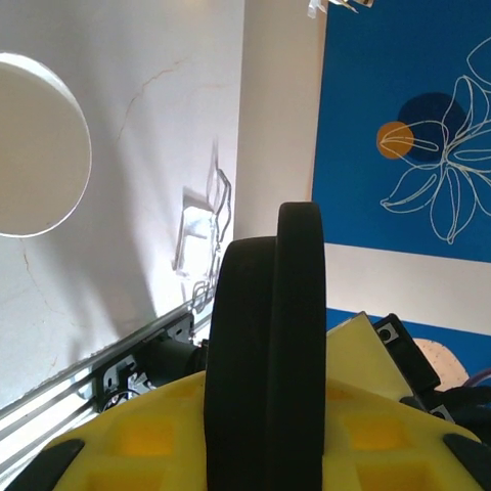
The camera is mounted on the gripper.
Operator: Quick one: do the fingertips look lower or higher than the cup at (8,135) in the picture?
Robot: lower
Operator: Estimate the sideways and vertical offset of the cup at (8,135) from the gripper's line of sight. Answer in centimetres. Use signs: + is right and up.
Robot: [-15.0, +2.8]
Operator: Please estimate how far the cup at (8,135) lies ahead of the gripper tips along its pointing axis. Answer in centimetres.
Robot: 17.2
